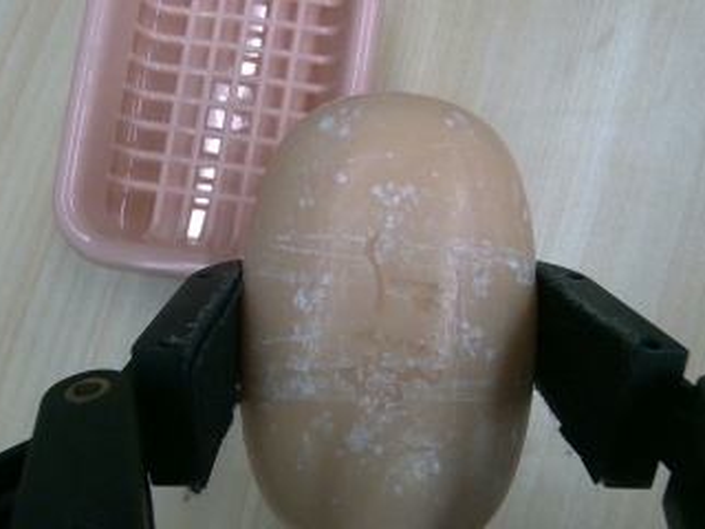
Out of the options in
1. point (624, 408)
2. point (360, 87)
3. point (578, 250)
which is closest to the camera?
point (624, 408)

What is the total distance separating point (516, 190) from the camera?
0.09m

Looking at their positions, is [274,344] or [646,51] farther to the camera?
[646,51]

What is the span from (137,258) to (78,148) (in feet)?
0.12

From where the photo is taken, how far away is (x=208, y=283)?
3.35 inches

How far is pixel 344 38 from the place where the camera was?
14.5 centimetres

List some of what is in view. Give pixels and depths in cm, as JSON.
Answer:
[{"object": "pink soap dish", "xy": [205, 133], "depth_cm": 15.2}]

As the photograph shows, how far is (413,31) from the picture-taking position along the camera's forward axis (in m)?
0.17

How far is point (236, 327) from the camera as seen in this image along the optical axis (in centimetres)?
8.6

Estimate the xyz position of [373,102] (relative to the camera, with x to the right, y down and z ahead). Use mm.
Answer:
(4, -29, 87)

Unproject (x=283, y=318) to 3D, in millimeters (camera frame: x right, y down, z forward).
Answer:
(-12, 9, 79)

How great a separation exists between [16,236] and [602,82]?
21.6 centimetres

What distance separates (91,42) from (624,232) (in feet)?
0.60

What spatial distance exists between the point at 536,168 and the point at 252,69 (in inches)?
4.07

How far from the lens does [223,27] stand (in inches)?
6.09

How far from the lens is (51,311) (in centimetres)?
16.3

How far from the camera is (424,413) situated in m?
0.08

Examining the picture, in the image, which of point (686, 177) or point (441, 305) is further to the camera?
point (686, 177)
